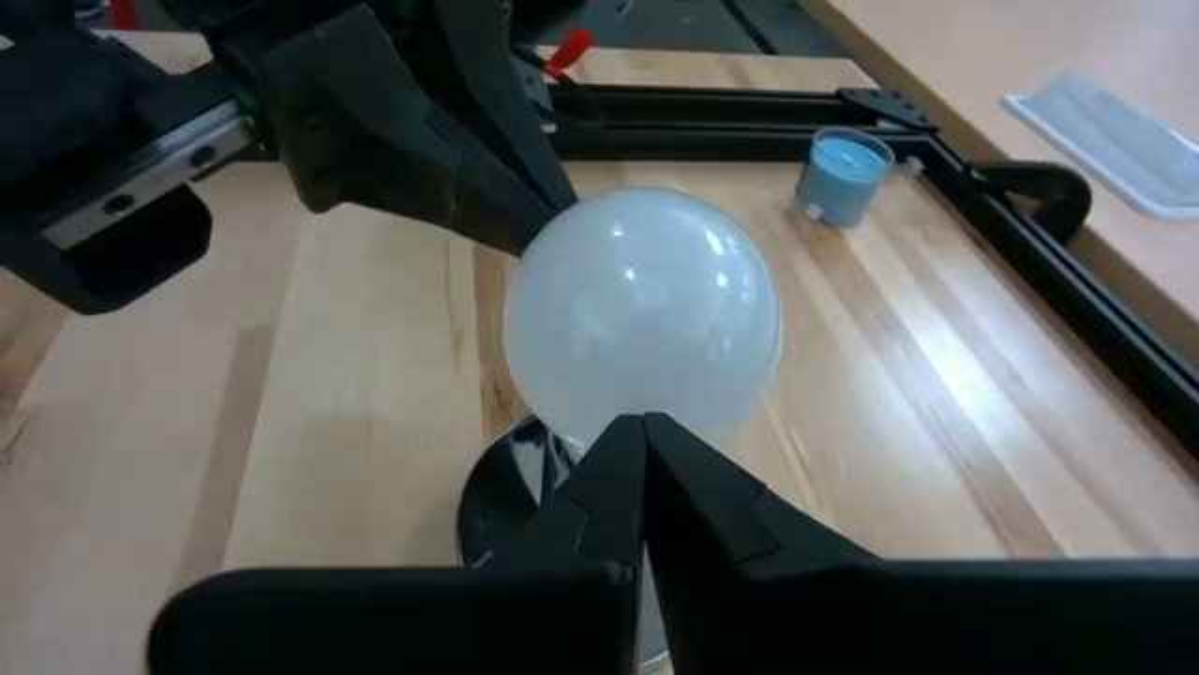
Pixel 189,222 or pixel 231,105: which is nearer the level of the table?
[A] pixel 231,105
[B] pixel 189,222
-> B
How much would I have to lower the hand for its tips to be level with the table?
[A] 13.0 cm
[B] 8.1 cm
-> A
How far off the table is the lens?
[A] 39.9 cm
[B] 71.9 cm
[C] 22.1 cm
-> C
